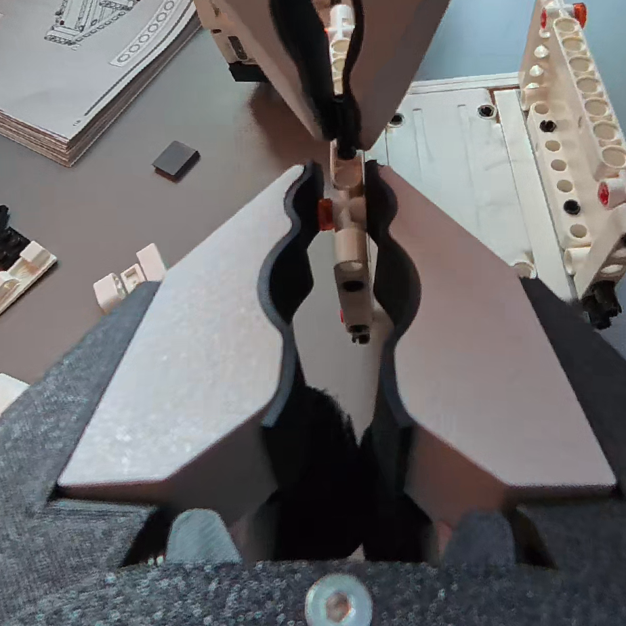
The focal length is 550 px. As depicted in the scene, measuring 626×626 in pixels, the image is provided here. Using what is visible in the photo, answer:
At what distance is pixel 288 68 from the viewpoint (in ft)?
0.344

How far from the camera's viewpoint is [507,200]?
0.161 m

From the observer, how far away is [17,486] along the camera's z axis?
70mm

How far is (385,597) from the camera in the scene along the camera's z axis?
2.18 inches

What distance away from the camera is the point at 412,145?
179 millimetres

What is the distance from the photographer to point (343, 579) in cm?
5.7

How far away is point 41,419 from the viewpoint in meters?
0.077

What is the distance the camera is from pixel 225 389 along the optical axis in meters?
0.079
